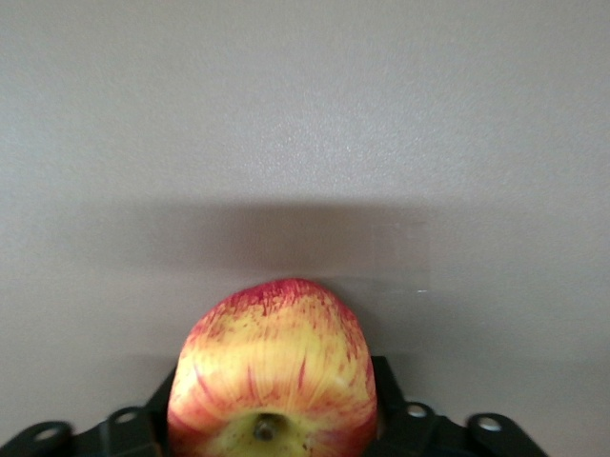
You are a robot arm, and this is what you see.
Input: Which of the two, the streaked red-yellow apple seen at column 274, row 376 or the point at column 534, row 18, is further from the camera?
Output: The point at column 534, row 18 is the more distant one.
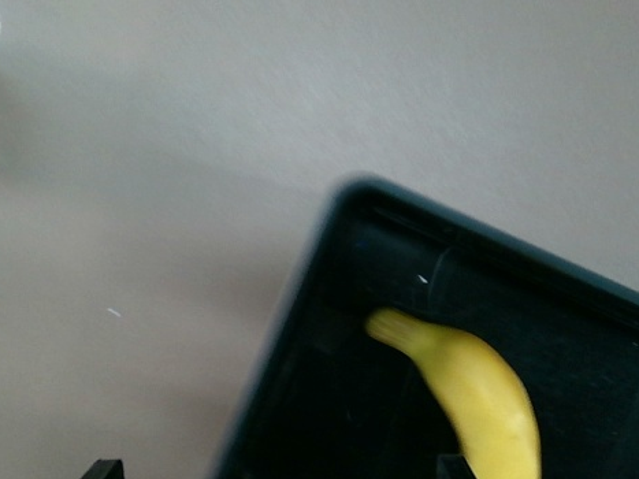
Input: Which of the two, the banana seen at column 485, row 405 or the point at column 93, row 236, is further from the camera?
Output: The point at column 93, row 236 is the more distant one.
